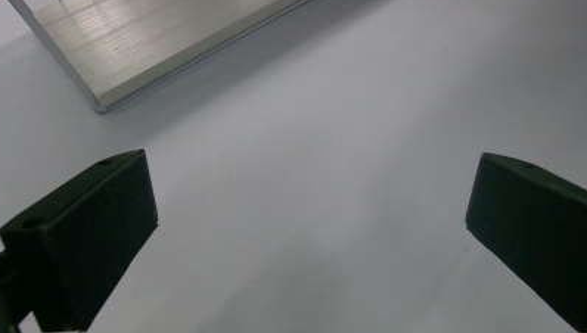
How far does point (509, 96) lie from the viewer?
0.193 meters

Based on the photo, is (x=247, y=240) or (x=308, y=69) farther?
(x=308, y=69)

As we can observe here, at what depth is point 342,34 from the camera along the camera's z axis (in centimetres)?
24.0

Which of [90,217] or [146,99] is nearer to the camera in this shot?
[90,217]

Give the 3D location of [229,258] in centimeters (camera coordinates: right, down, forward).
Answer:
(-2.9, 4.2, 14.4)

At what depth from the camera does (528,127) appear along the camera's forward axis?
7.01 inches

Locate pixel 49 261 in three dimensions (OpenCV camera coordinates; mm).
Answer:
(-41, 16, 52)

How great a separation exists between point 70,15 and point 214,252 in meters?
0.245

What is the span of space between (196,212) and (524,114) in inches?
7.48

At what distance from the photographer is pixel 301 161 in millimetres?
174

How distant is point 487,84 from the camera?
200 millimetres

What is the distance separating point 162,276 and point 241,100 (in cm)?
11.4

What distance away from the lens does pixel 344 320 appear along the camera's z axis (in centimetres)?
12.7

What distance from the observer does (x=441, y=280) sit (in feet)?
0.437

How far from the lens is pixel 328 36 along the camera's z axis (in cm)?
24.1

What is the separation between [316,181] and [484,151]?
9.1cm

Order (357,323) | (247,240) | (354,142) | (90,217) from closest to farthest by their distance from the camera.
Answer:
(90,217) < (357,323) < (247,240) < (354,142)

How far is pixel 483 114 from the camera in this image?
186mm

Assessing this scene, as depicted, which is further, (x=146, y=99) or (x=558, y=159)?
(x=146, y=99)

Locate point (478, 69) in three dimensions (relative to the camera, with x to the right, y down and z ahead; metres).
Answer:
(0.120, -0.063, 0.208)

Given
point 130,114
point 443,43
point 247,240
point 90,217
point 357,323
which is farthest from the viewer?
point 443,43

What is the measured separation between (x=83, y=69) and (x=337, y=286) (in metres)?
0.212

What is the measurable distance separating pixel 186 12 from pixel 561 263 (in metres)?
0.265
